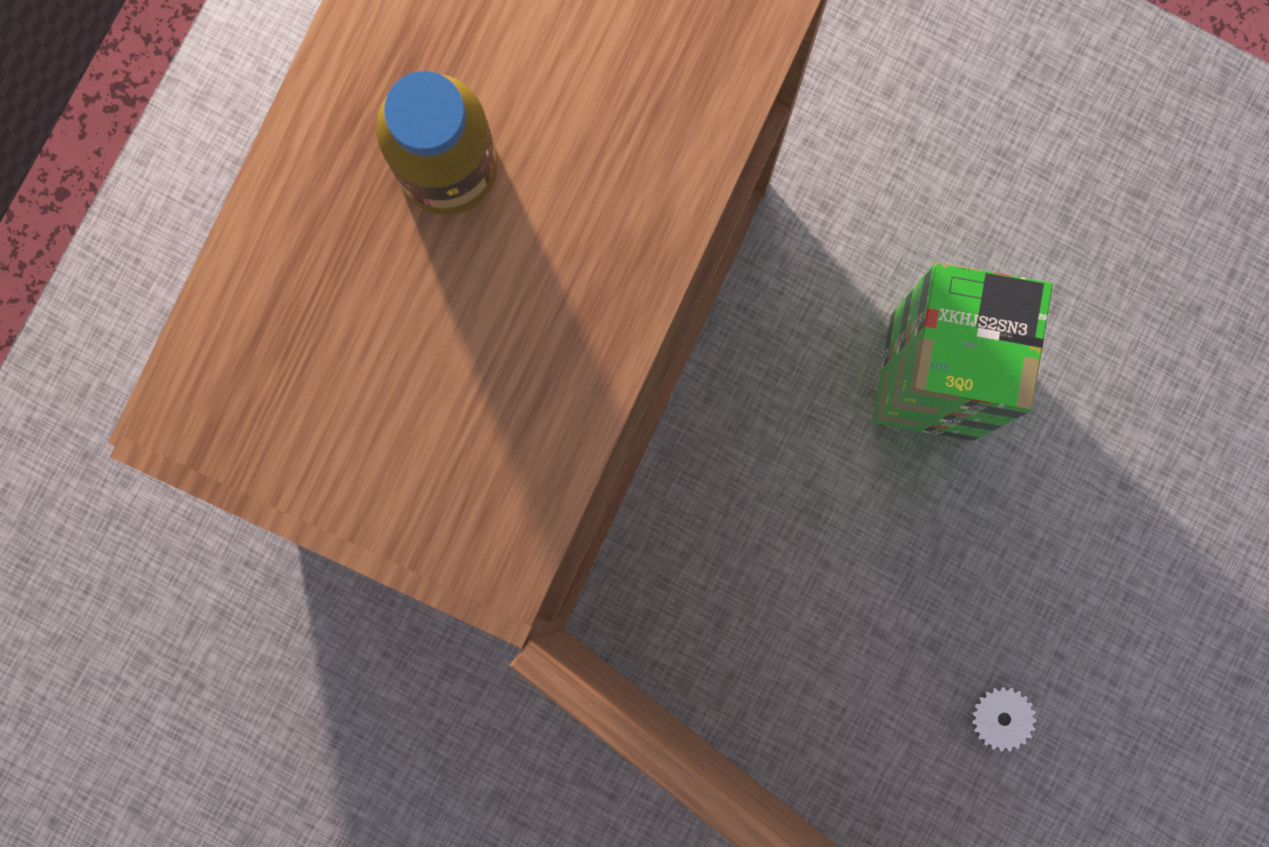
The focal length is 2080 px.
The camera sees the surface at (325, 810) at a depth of 1.32 m.
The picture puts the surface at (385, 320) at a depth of 0.88 m.
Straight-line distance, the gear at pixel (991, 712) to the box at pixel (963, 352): 0.28 m.
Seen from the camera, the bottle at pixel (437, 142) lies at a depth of 0.79 m.
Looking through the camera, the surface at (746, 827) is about 0.86 m away.
